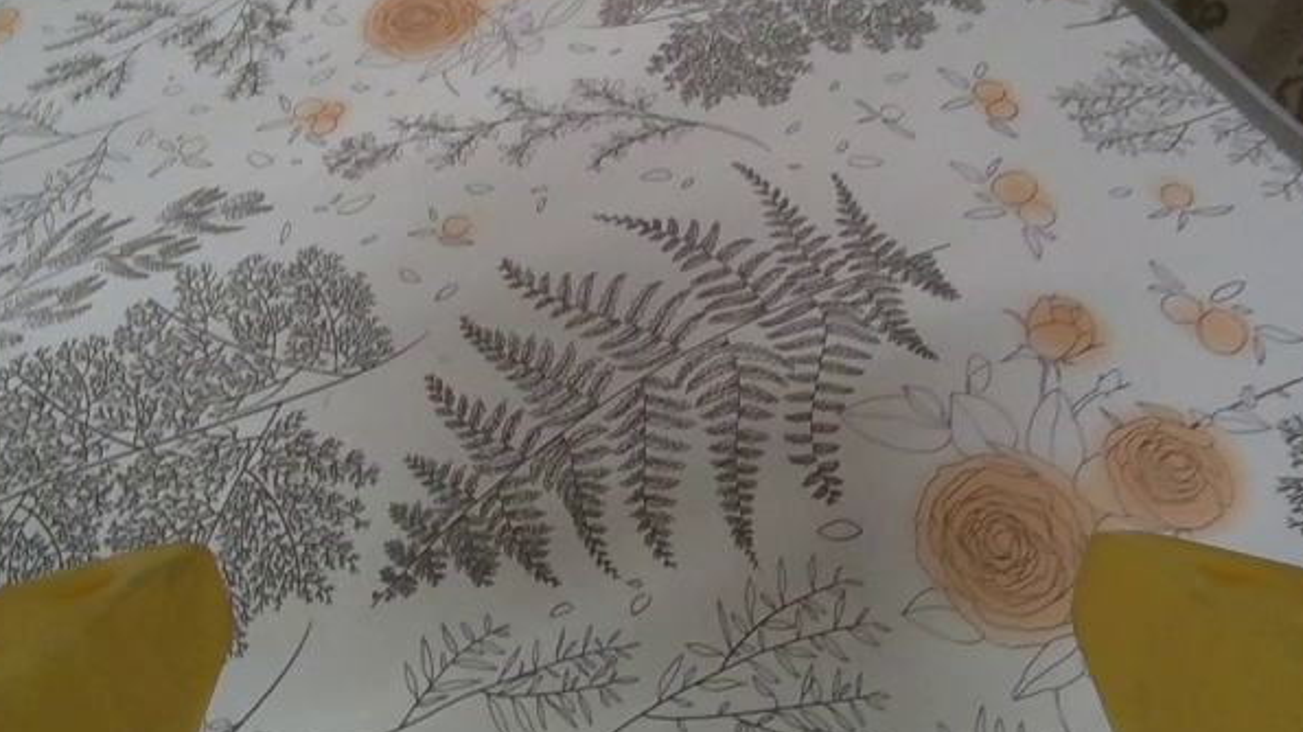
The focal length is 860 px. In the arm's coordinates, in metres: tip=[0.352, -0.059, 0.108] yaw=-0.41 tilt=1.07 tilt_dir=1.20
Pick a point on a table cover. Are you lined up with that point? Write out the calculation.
Table cover: pixel (559, 200)
Going straight down, the gripper lands at: (684, 713)
Gap right in the image ~ -0.031 m
Gap up in the image ~ 0.131 m
Image right, in the arm's axes = (cos(yaw), sin(yaw)) = (cos(-0.41), sin(-0.41)) = (0.917, -0.399)
Image up, in the arm's axes = (-sin(yaw), cos(yaw)) = (0.399, 0.917)
Move = gap right * image right + gap up * image up = -0.031 * (0.917, -0.399) + 0.131 * (0.399, 0.917) = (0.024, 0.132) m
New position = tip + move = (0.352, -0.059) + (0.024, 0.132) = (0.376, 0.073) m
Length of the move = sqrt(0.024**2 + 0.132**2) = 0.134 m
Lined up (within 0.02 m)? 0.134 >= 0.02, so no
